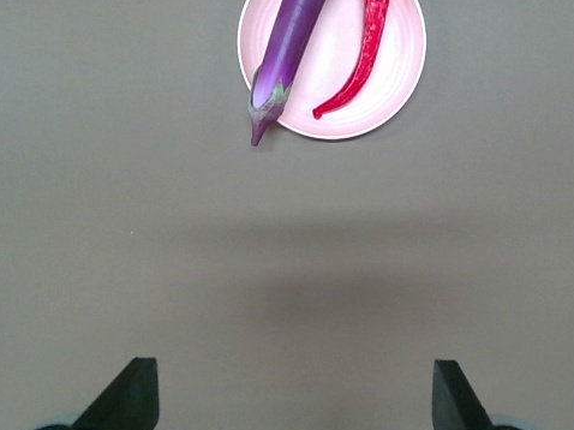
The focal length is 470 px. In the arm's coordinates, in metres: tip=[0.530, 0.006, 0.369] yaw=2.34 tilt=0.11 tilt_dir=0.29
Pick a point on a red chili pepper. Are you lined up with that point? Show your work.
Red chili pepper: pixel (364, 51)
Going straight down, the gripper lands at: (333, 189)
Gap right in the image ≈ 0.034 m
Gap up in the image ≈ 0.149 m
Image right, in the arm's axes = (cos(yaw), sin(yaw)) = (cos(2.34), sin(2.34)) = (-0.696, 0.718)
Image up, in the arm's axes = (-sin(yaw), cos(yaw)) = (-0.718, -0.696)
Move = gap right × image right + gap up × image up = 0.034 × (-0.696, 0.718) + 0.149 × (-0.718, -0.696) = (-0.131, -0.079) m
New position = tip + move = (0.530, 0.006) + (-0.131, -0.079) = (0.399, -0.073) m
Distance to move = √((-0.131)² + (-0.079)²) = 0.153 m
Lined up (within 0.02 m)? 0.153 ≥ 0.02, so no
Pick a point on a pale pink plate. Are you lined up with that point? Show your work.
Pale pink plate: pixel (406, 37)
Going straight down, the gripper lands at: (333, 189)
Gap right in the image ≈ 0.079 m
Gap up in the image ≈ 0.162 m
Image right, in the arm's axes = (cos(yaw), sin(yaw)) = (cos(2.34), sin(2.34)) = (-0.696, 0.718)
Image up, in the arm's axes = (-sin(yaw), cos(yaw)) = (-0.718, -0.696)
Move = gap right × image right + gap up × image up = 0.079 × (-0.696, 0.718) + 0.162 × (-0.718, -0.696) = (-0.171, -0.056) m
New position = tip + move = (0.530, 0.006) + (-0.171, -0.056) = (0.359, -0.050) m
Distance to move = √((-0.171)² + (-0.056)²) = 0.180 m
Lined up (within 0.02 m)? 0.180 ≥ 0.02, so no
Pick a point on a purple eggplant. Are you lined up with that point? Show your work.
Purple eggplant: pixel (298, 13)
Going straight down, the gripper lands at: (333, 189)
Gap right in the image ≈ -0.030 m
Gap up in the image ≈ 0.181 m
Image right, in the arm's axes = (cos(yaw), sin(yaw)) = (cos(2.34), sin(2.34)) = (-0.696, 0.718)
Image up, in the arm's axes = (-sin(yaw), cos(yaw)) = (-0.718, -0.696)
Move = gap right × image right + gap up × image up = -0.030 × (-0.696, 0.718) + 0.181 × (-0.718, -0.696) = (-0.109, -0.148) m
New position = tip + move = (0.530, 0.006) + (-0.109, -0.148) = (0.421, -0.142) m
Distance to move = √((-0.109)² + (-0.148)²) = 0.184 m
Lined up (within 0.02 m)? 0.184 ≥ 0.02, so no
